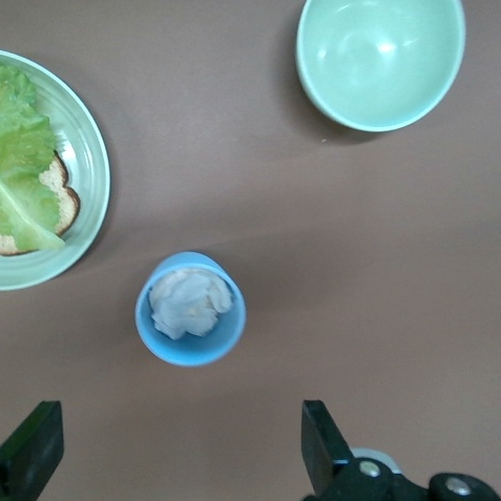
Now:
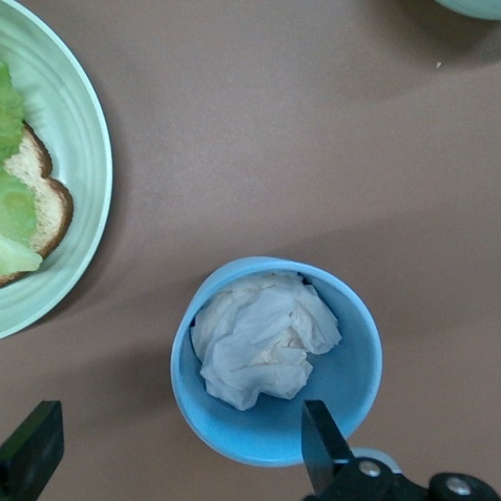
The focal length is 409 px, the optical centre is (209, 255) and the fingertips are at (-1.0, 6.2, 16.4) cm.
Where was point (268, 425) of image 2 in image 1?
[189, 348]
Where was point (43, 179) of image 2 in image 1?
[63, 188]
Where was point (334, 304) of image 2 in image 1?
[231, 286]
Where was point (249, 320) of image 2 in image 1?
[183, 290]
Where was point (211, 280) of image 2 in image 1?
[164, 266]
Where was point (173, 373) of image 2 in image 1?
[138, 314]
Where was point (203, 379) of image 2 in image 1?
[153, 320]
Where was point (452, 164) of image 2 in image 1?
[325, 203]
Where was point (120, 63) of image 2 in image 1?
[118, 114]
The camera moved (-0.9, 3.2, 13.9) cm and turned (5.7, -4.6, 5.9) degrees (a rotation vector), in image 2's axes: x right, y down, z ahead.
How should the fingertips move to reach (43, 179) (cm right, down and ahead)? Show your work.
In image 1: (63, 188)
Lens distortion: small
Corrected for the turn = (63, 188) rotated by (-5.7, 4.6, -5.9) degrees = (96, 243)
Disparity in y = 243 - 179 = 64 px
Pixels from centre = 243 - 255 = -12 px
Depth = (focal length × move down - pixels from centre × move ahead) / disparity = (409 × 3.2 - (-12) × 13.9) / 64 = (1308.8 - (-166.8)) / 64 = 1475.6 / 64 = 23.1 cm
Right of the camera = (x - centre x) × depth / focal length = (43 - 209) × 23.1 / 409 = -9.4 cm
Down from the camera = (y - centre y) × depth / focal length = (179 - 255) × 23.1 / 409 = -4.3 cm
From the fingertips = (right, down, depth) - fingertips = (-9.4, -4.3, 23.1) - (-1.0, 6.2, 16.4) = (-8.4, -10.5, 6.7) cm
If I closed now, would that point be between the fingertips? no
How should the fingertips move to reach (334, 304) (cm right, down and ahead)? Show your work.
In image 1: (231, 286)
Lens distortion: small
Corrected for the turn = (231, 286) rotated by (-5.7, 4.6, -5.9) degrees = (270, 324)
Disparity in x = 270 - 334 = -64 px
Pixels from centre = 270 - 209 = 61 px
Depth = (focal length × move right - pixels from centre × move ahead) / disparity = (409 × (-0.9) - 61 × 13.9) / (-64) = (-368.1 - 847.9) / (-64) = -1216 / (-64) = 19.0 cm
Right of the camera = (x - centre x) × depth / focal length = (334 - 209) × 19.0 / 409 = 5.8 cm
Down from the camera = (y - centre y) × depth / focal length = (304 - 255) × 19.0 / 409 = 2.3 cm
From the fingertips = (right, down, depth) - fingertips = (5.8, 2.3, 19.0) - (-1.0, 6.2, 16.4) = (6.8, -3.9, 2.6) cm
If I closed now, would that point be between the fingertips? no
